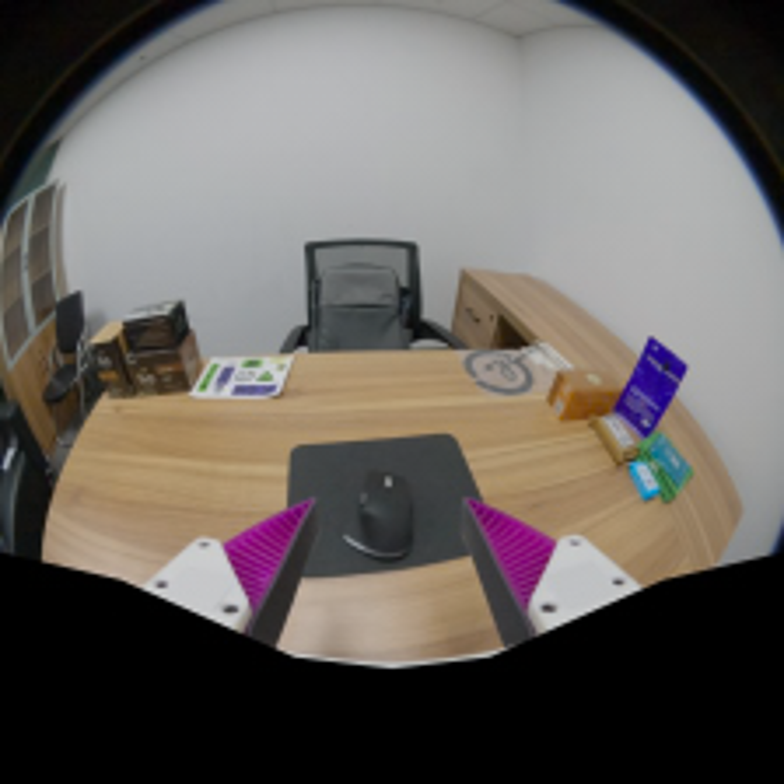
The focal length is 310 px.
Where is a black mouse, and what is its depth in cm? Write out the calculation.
Location: (383, 526)
Edge pixels: (358, 516), (411, 516)
Size in pixels = 411 - 358 = 53 px
Actual size: about 6.0 cm
Distance = focal length * actual size / size in pixels = 310 * 6.0 / 53 = 35.1 cm
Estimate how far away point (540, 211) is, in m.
1.309
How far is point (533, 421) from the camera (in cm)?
52.6
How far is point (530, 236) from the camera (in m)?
1.462
